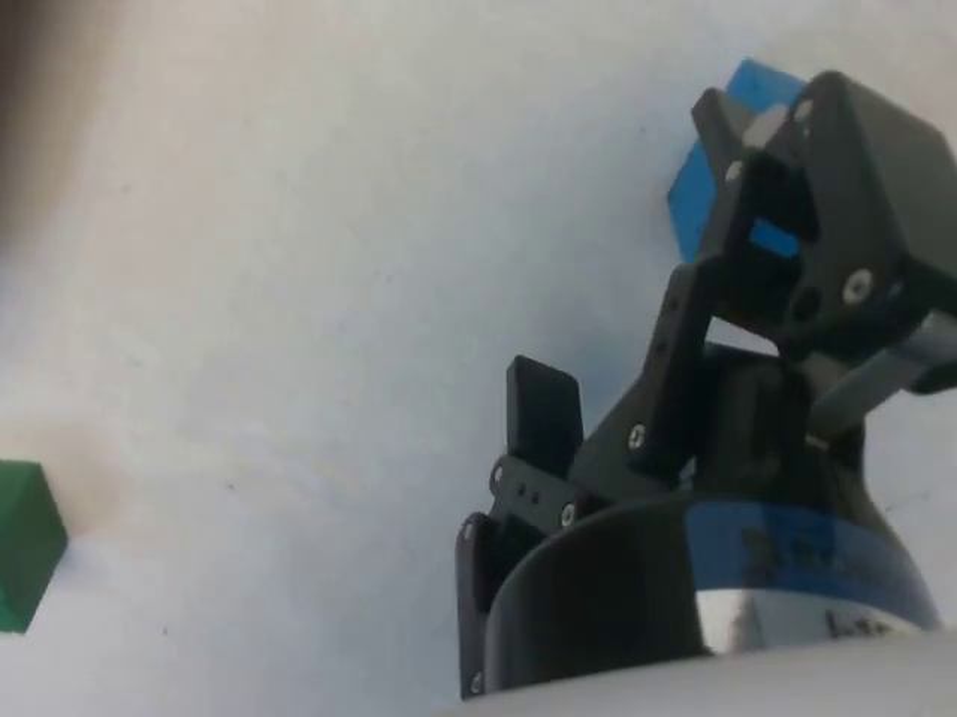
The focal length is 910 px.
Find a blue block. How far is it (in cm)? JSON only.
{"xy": [693, 199], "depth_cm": 28.3}
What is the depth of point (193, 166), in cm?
29.9
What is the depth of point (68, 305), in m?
0.333
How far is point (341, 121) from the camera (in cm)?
28.8
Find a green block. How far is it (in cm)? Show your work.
Pixel: (23, 545)
Edge pixels: (34, 463), (34, 616)
Apparent size = 616 − 463 = 153 px
True size ≈ 6.3 cm
Distance = focal length × true size ÷ apparent size = 910 × 6.3 ÷ 153 = 37.5 cm
